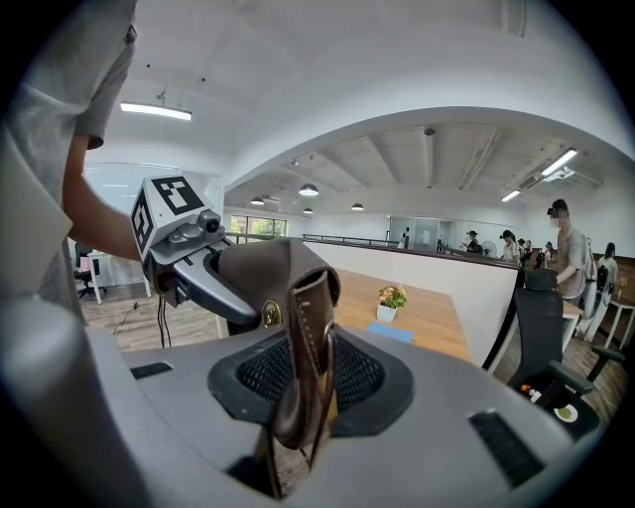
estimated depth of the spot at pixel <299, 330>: 0.09 m
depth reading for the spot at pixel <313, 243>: 1.55 m
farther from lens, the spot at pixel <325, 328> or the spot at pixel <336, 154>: The spot at pixel <336, 154>
